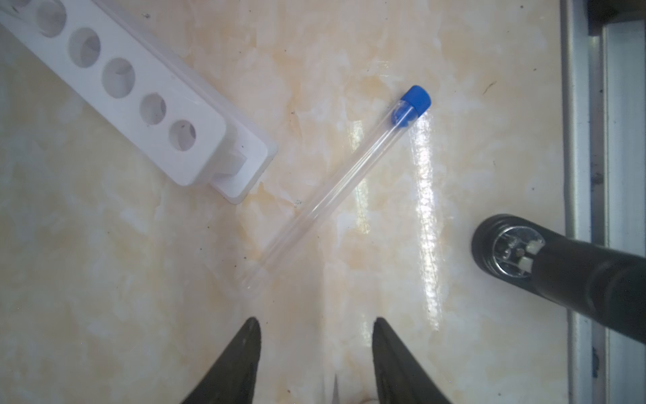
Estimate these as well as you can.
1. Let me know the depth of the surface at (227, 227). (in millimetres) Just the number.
156
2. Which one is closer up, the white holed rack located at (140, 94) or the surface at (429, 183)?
white holed rack located at (140, 94)
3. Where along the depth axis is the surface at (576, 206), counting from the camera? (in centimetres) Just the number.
13.6
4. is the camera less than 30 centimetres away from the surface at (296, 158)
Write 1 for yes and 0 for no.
1
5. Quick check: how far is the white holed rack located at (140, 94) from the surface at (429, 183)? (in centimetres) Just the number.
16.3
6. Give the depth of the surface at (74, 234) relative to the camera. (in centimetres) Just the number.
16.5
